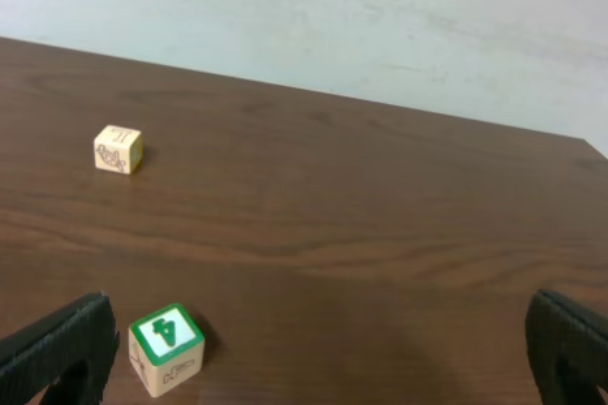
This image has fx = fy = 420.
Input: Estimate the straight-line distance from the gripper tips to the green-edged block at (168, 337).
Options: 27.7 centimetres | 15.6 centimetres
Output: 15.6 centimetres
